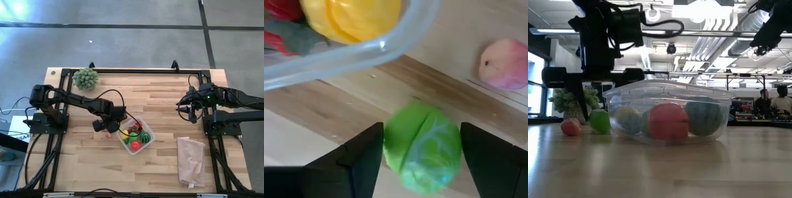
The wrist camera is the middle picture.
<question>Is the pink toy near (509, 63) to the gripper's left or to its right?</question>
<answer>right</answer>
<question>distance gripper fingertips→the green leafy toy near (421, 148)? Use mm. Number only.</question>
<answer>24</answer>
